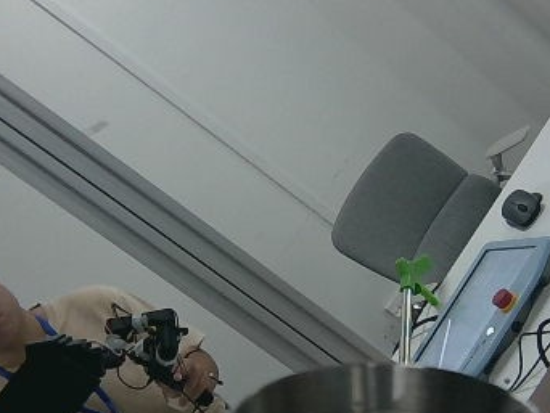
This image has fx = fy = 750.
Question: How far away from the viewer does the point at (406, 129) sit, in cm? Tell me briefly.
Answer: Seen from the camera, the point at (406, 129) lies at a depth of 282 cm.

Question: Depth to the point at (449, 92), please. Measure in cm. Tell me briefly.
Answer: The camera is separated from the point at (449, 92) by 287 cm.

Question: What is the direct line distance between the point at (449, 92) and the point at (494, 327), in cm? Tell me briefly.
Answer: The 3D distance between the point at (449, 92) and the point at (494, 327) comes to 194 cm.

